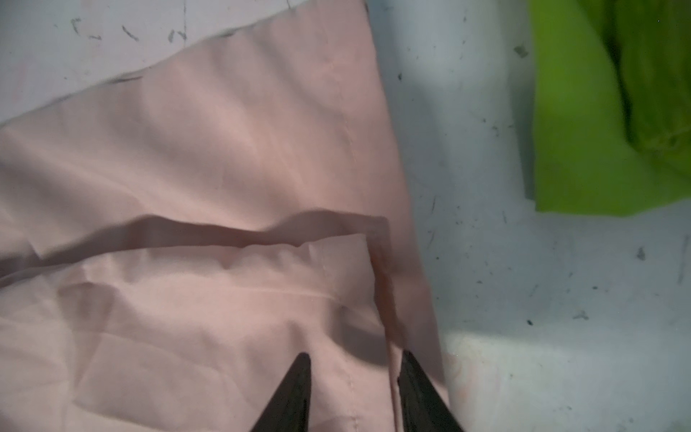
My fingers need to get to the lime-green shorts at pixel <598, 130>. Left or right, up or down, forward or back, by how much each in millimetres? right 84 mm, up 77 mm and forward 23 mm
by how far is the flat pink fabric at pixel <186, 187> above or below the gripper axis in the wrist cam image
Report lengths in millimetres. up 53 mm
How far must the arm move sideways so the gripper is aligned with the flat pink fabric at pixel <186, 187> in millimetres? left 71 mm
